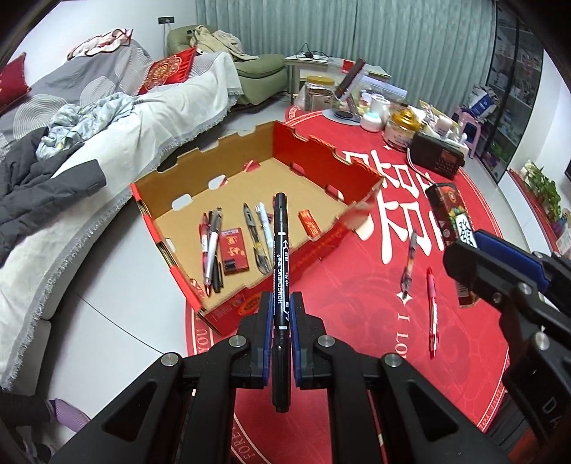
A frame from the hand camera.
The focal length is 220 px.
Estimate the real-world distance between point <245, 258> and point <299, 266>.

7.7 cm.

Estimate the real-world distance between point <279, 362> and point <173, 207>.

33.5 cm.

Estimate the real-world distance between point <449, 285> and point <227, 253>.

34.6 cm.

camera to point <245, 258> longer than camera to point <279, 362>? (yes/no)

Yes.

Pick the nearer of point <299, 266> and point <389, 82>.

Point <299, 266>.

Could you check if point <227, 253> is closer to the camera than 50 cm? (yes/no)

Yes.

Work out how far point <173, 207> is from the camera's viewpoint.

35.2 cm.

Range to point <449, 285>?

27.1 cm.

